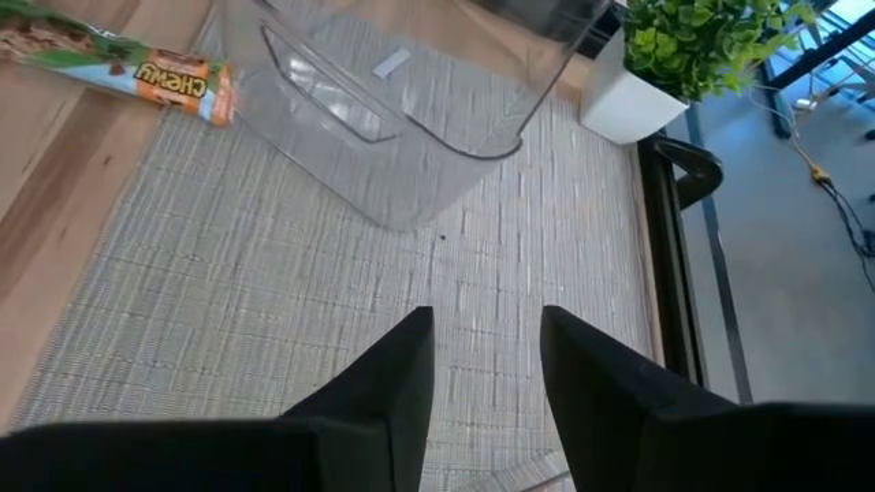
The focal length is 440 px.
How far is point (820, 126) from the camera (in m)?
2.71
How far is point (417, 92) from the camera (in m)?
0.34
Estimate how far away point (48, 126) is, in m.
0.23
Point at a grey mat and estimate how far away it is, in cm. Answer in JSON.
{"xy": [342, 315], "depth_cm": 25.3}
